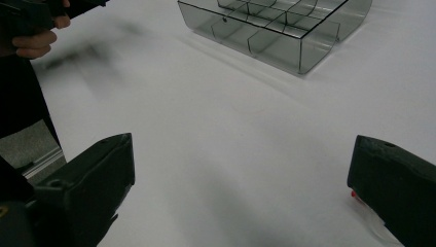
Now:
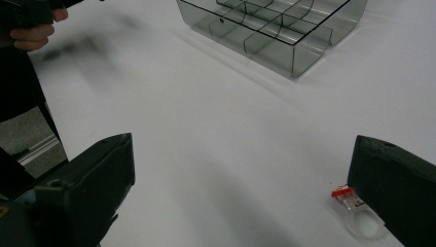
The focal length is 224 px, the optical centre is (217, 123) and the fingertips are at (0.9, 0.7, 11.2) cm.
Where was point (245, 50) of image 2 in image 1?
[249, 50]
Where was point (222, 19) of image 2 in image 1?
[225, 18]
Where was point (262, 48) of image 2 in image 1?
[267, 47]
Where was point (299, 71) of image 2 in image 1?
[307, 68]
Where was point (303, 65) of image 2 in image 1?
[311, 61]
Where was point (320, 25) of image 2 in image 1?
[326, 18]
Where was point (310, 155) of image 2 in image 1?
[320, 155]
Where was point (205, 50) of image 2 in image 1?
[208, 53]
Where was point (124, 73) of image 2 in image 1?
[126, 78]
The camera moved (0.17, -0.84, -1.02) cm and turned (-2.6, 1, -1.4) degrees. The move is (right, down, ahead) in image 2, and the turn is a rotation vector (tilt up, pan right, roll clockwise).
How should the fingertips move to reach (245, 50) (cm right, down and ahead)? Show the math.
Same point in image 1: (249, 50)
Lens distortion: small, but the shift is too small to rely on once the turn is undone
Estimated depth ≈ 24.7 cm
Right of the camera = (x - centre x) · depth / focal length = (245 - 217) · 24.7 / 224 = 3.1 cm
Down from the camera = (y - centre y) · depth / focal length = (50 - 123) · 24.7 / 224 = -8.0 cm
From the fingertips = (right, down, depth) - fingertips = (3.1, -8.0, 24.7) - (0.9, 0.7, 11.2) = (2.2, -8.7, 13.5) cm
Between the fingers? no
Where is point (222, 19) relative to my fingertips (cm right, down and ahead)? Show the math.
Same point in image 1: (225, 18)
Lens distortion: small
With the camera's turn undone = (225, 18) rotated by (2.6, -1, 1.4) degrees = (224, 6)
Parallax in y = 6 - 19 = -13 px
Pixels from centre = 6 - 123 = -117 px
Depth = (focal length · move down - pixels from centre · move ahead) / parallax = (224 · (-0.84) - (-117) · (-1.02)) / (-13) = (-188.16 - 119.34) / (-13) = -307.5 / (-13) = 23.7 cm
Right of the camera = (x - centre x) · depth / focal length = (222 - 217) · 23.7 / 224 = 0.5 cm
Down from the camera = (y - centre y) · depth / focal length = (19 - 123) · 23.7 / 224 = -11.0 cm
From the fingertips = (right, down, depth) - fingertips = (0.5, -11.0, 23.7) - (0.9, 0.7, 11.2) = (-0.4, -11.7, 12.5) cm
Between the fingers? no
